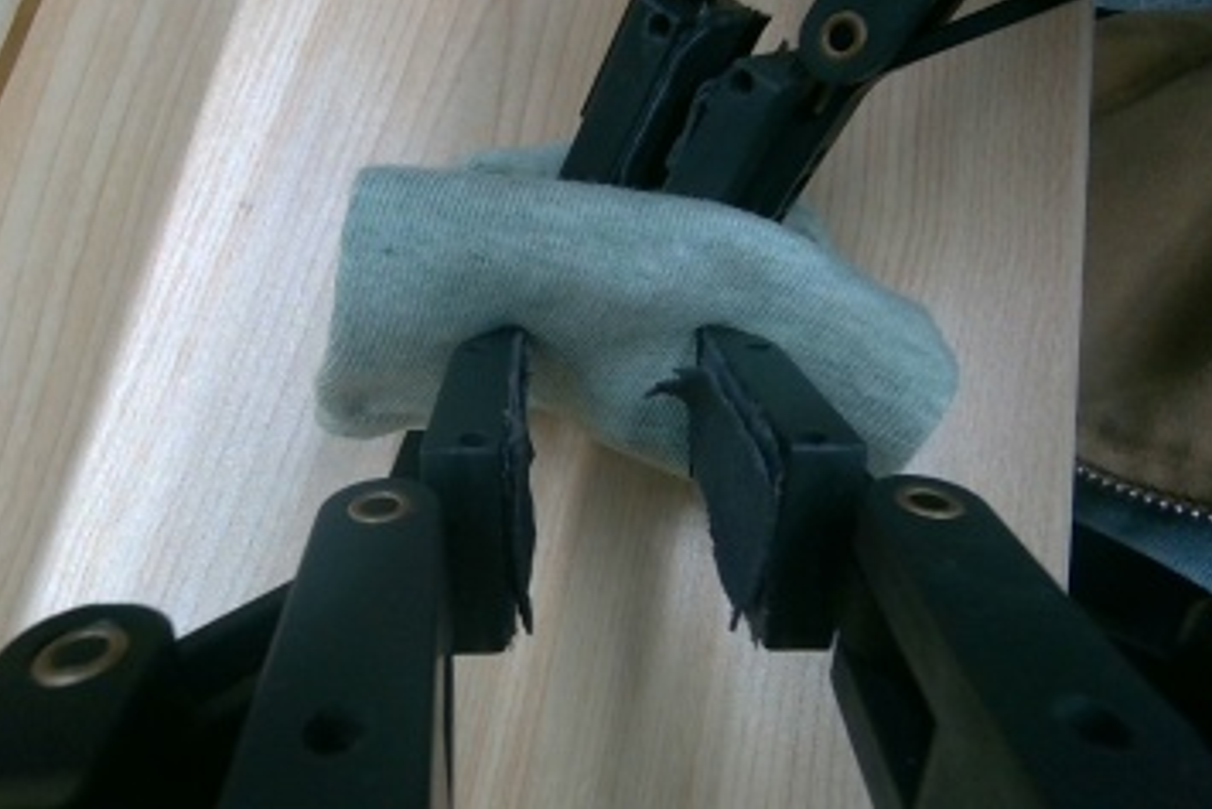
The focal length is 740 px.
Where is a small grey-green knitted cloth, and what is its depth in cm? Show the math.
Position in the image: (486, 247)
Edges: (340, 279), (947, 348)
Span in pixels = sqrt((947 - 340)^2 + (348 - 279)^2) = 611 px
Physical span ≈ 7.0 cm
Distance = focal length * physical span / span in pixels = 740 * 7.0 / 611 = 8.5 cm
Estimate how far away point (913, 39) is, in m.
0.079
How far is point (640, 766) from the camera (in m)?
0.120
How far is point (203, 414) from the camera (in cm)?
13.6
